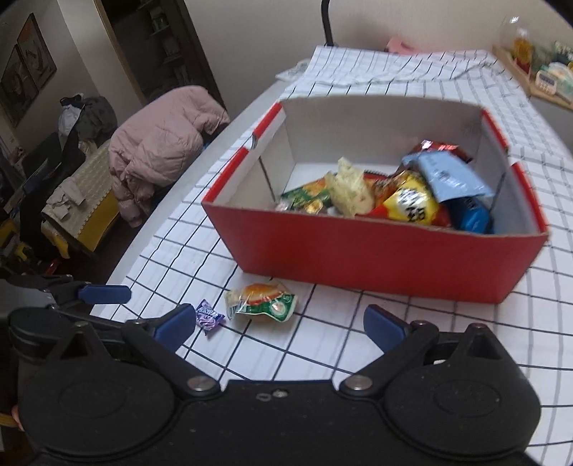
The camera sees the orange-and-green packet at pixel (261, 299) at a depth of 231 millimeters.
The camera sees the red box at pixel (376, 265) at a depth of 203 millimeters.
The camera sees the spot at (193, 92) at a depth of 965 millimeters.
The camera sees the spot at (224, 262) at a depth of 316 millimeters.
The camera sees the spot at (498, 285) at a depth of 170 millimeters.
The camera sees the spot at (101, 74) at a depth of 1328 millimeters.
